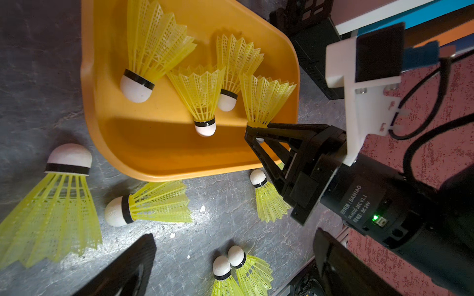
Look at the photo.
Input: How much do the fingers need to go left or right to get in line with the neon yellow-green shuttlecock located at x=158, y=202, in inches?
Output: left: 2.9
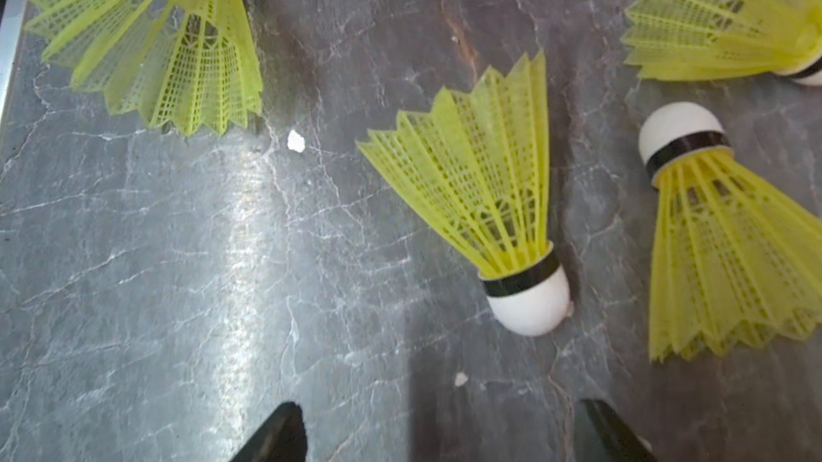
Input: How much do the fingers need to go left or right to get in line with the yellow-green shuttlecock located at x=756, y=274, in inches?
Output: right: 3.2
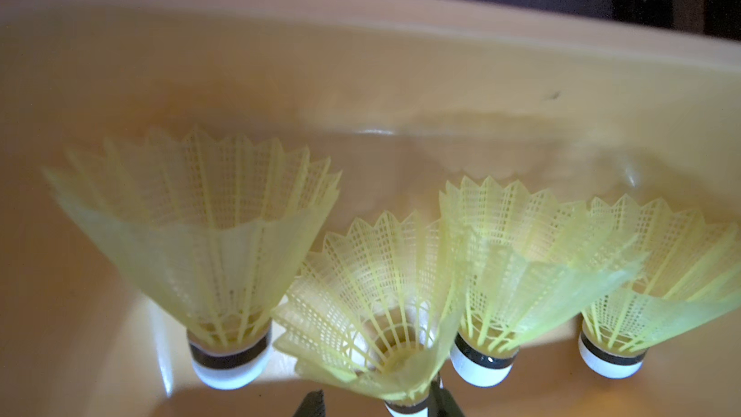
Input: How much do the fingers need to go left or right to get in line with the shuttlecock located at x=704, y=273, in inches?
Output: right: 5.1
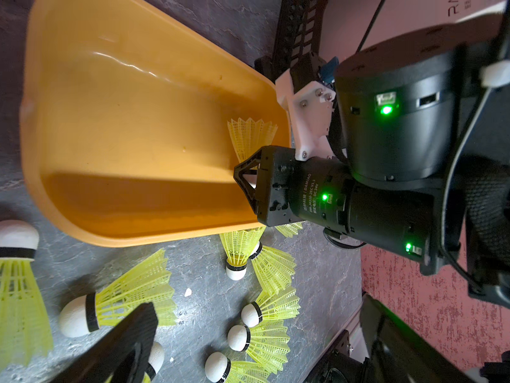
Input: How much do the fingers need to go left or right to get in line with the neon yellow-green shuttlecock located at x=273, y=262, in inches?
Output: right: 0.8
